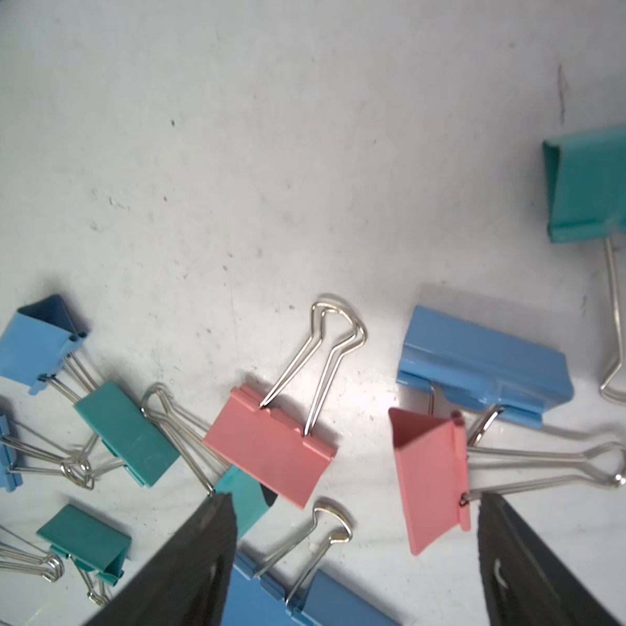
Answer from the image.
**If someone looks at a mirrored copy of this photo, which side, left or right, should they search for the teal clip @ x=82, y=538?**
Right

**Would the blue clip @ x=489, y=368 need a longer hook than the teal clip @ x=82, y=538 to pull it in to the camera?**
No

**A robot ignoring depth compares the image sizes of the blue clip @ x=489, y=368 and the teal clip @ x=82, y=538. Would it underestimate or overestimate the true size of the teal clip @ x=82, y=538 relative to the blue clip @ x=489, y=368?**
Underestimate

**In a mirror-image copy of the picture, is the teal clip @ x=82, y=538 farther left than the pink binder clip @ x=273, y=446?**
No

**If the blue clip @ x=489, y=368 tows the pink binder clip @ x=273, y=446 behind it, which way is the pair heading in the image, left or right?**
Right

